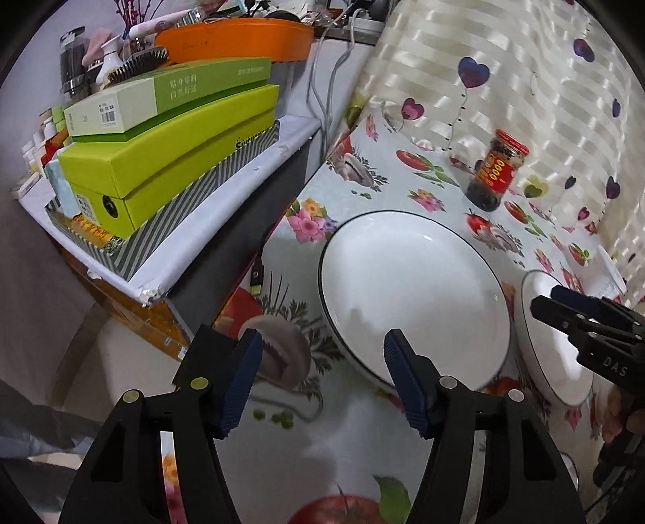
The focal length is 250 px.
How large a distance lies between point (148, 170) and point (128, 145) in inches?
1.24

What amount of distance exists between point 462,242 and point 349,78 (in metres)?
0.417

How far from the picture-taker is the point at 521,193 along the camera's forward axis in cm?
43.5

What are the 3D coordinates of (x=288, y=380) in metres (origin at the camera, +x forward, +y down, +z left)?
(0.151, 0.072, 0.021)

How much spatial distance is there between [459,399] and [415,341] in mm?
119

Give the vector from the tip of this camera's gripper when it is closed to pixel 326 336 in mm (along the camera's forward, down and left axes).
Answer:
(44, 13, -5)

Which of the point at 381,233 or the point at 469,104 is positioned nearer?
the point at 381,233

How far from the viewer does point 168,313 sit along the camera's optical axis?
1.443ft

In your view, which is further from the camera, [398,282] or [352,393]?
[398,282]

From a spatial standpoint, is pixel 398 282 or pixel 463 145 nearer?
pixel 398 282

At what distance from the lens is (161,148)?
157mm

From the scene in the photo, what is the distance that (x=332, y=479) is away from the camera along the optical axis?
11.3cm

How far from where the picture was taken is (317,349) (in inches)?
6.62

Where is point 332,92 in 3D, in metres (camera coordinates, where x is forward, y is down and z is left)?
(0.430, -0.379, -0.025)

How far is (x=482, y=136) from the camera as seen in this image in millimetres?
376

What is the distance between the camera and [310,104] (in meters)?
0.464

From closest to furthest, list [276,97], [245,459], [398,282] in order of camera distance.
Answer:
[245,459], [398,282], [276,97]

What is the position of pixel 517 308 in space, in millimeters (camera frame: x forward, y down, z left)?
(185, 37, -194)

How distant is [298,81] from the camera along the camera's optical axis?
16.74 inches

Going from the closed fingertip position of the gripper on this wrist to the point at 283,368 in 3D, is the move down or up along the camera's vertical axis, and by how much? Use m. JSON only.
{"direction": "down", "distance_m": 0.030}

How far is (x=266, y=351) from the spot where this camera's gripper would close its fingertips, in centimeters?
5.2

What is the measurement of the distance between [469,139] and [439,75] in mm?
152

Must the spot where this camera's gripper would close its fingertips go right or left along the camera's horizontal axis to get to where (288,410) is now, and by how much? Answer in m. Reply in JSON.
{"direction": "left", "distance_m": 0.021}

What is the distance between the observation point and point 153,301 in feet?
0.596

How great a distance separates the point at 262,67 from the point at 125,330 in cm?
99.1

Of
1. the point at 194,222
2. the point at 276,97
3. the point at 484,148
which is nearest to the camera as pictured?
the point at 194,222

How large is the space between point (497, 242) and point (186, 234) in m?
0.395
